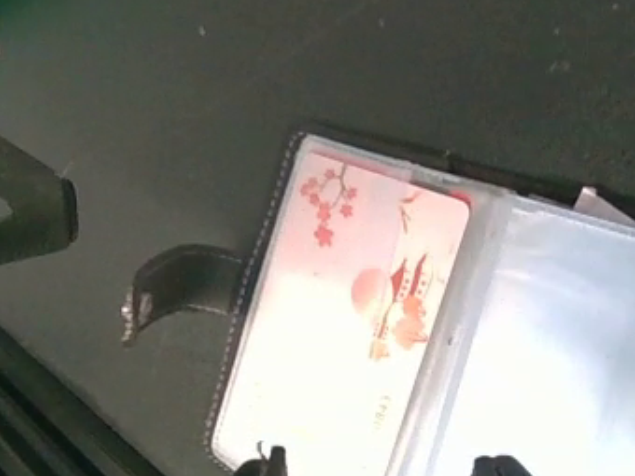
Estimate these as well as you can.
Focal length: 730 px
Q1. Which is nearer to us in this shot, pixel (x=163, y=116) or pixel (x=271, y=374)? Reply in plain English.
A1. Closer: pixel (x=271, y=374)

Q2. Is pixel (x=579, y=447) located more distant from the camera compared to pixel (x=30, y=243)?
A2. no

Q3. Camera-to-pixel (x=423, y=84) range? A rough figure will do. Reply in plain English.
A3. Pixel (x=423, y=84) sits about 185 mm away.

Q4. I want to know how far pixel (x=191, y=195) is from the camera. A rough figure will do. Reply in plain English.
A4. The camera is 243 mm from pixel (x=191, y=195).

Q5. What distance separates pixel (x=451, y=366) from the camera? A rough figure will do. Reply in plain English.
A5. I'd say 162 mm.

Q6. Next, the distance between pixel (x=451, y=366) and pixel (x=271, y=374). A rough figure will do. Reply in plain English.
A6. Looks like 57 mm.

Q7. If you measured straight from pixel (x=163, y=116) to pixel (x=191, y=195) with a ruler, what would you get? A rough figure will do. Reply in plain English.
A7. Estimated: 34 mm.

